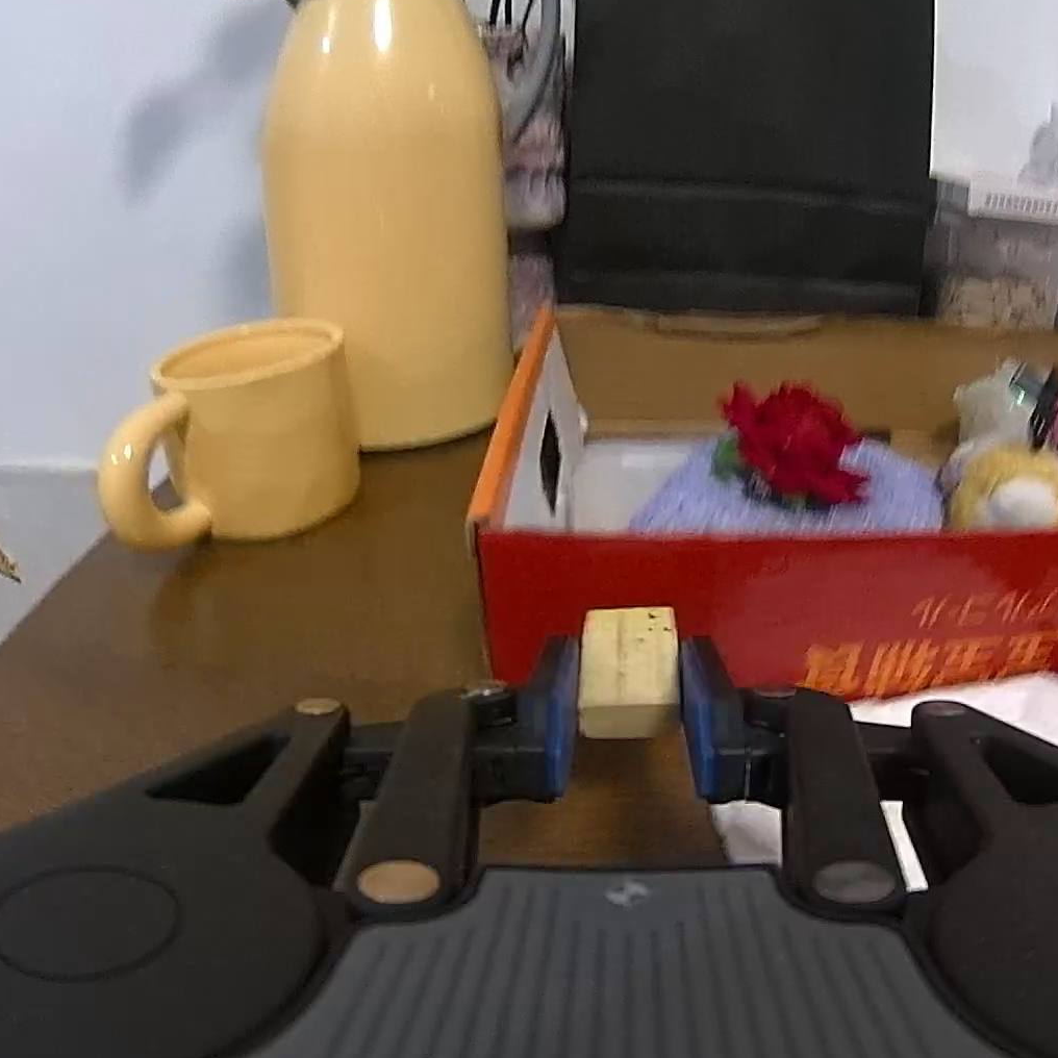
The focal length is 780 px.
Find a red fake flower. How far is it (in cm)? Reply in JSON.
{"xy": [791, 442], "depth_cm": 26.4}
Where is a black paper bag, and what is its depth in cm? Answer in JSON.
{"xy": [747, 107], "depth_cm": 49.0}
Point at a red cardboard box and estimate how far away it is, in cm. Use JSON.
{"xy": [888, 596], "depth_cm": 19.9}
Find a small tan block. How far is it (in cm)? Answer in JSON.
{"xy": [626, 672], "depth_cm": 14.1}
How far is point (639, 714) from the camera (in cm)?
13.4
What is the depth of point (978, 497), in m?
0.264
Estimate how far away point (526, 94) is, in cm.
37.8
